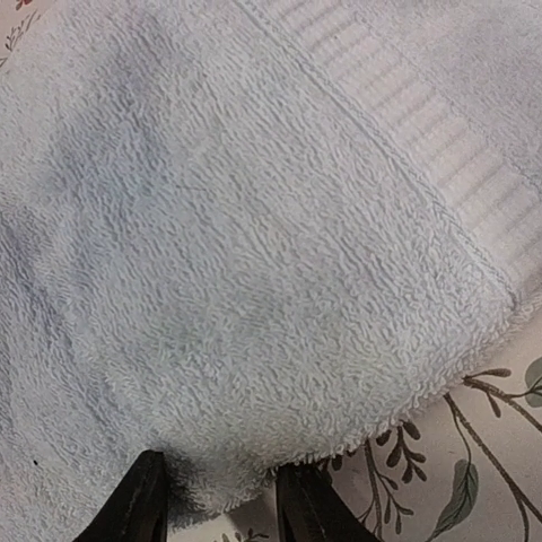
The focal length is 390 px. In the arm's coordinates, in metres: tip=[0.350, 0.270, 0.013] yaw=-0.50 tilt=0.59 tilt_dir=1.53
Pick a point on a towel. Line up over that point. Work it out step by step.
Towel: pixel (216, 236)
Spot straight below the gripper: (221, 465)
Error right in the image ≈ 0.002 m
Error up in the image ≈ 0.059 m
Image right, in the arm's axes = (cos(yaw), sin(yaw)) = (cos(-0.50), sin(-0.50)) = (0.878, -0.479)
Image up, in the arm's axes = (-sin(yaw), cos(yaw)) = (0.479, 0.878)
Move = error right · image right + error up · image up = 0.002 · (0.878, -0.479) + 0.059 · (0.479, 0.878) = (0.030, 0.051) m
New position = tip + move = (0.350, 0.270) + (0.030, 0.051) = (0.380, 0.321) m
Distance to move = √(0.030² + 0.051²) = 0.059 m
Lined up before moving (within 0.02 m)? 0.059 ≥ 0.02, so no
